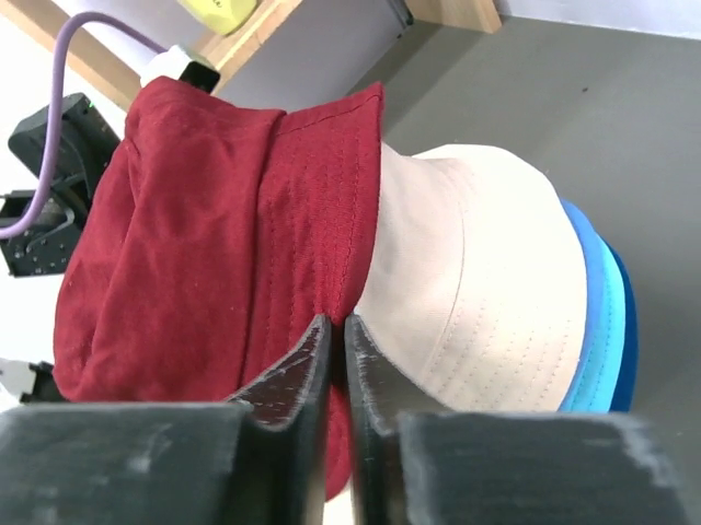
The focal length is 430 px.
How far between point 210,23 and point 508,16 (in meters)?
0.379

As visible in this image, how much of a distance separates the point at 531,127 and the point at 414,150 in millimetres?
144

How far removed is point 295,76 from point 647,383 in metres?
0.681

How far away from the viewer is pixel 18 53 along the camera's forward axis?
0.579 metres

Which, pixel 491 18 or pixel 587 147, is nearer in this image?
pixel 587 147

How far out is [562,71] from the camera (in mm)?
457

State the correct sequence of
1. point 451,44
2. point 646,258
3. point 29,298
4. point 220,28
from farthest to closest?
1. point 29,298
2. point 451,44
3. point 220,28
4. point 646,258

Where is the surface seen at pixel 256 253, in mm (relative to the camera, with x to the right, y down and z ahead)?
(-35, -5, 160)

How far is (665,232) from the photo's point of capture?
317 mm

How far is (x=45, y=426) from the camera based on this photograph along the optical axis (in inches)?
1.31

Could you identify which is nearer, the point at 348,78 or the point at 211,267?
the point at 211,267

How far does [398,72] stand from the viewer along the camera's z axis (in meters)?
0.659

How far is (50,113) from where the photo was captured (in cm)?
32.0

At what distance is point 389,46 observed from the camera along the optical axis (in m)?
0.762

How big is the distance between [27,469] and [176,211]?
144mm

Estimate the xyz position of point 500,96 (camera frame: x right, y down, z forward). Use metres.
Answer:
(0.174, -0.197, 0.496)

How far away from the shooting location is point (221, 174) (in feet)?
0.558
